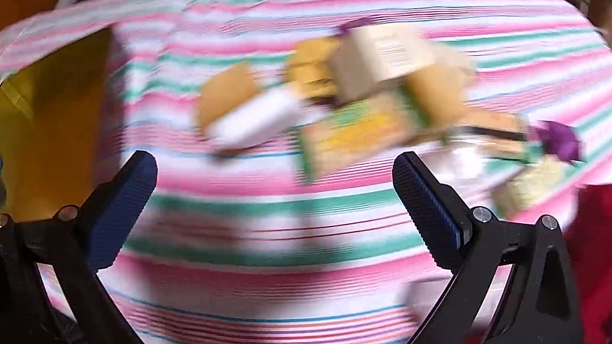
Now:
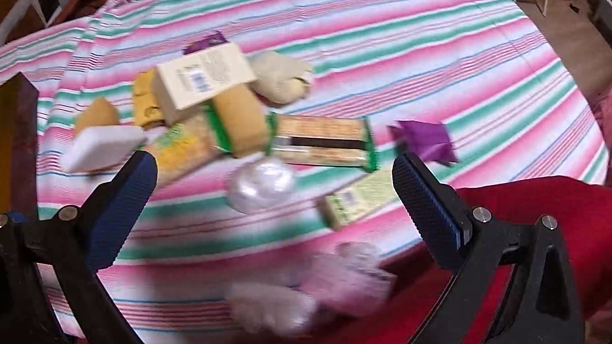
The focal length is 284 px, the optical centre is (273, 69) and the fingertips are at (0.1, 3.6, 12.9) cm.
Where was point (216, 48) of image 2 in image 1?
[394, 27]
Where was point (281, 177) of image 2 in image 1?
[477, 161]
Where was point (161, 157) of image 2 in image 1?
[342, 136]
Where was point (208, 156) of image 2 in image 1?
[402, 137]
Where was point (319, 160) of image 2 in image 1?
[487, 151]
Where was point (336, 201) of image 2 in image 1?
[514, 187]
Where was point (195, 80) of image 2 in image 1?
[391, 53]
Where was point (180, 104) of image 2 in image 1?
[379, 77]
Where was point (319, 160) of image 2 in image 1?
[488, 150]
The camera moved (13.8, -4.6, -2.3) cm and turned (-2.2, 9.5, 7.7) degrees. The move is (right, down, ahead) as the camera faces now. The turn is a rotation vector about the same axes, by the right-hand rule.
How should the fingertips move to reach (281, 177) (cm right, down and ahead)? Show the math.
In image 1: (477, 161)
Lens distortion: too large to triangulate
Estimated depth ~ 23.3 cm
Right of the camera ~ 0.7 cm
Down from the camera ~ 9.3 cm
From the fingertips = (right, down, depth) - fingertips = (0.7, 9.3, 23.3) - (0.1, 3.6, 12.9) = (0.6, 5.7, 10.4) cm
Would the fingertips close on that exact spot? no
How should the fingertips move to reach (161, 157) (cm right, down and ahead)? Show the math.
In image 1: (342, 136)
Lens distortion: too large to triangulate
Estimated depth ~ 26.4 cm
Right of the camera ~ -11.5 cm
Down from the camera ~ 9.0 cm
From the fingertips = (right, down, depth) - fingertips = (-11.5, 9.0, 26.4) - (0.1, 3.6, 12.9) = (-11.6, 5.4, 13.5) cm
Would the fingertips close on that exact spot? no
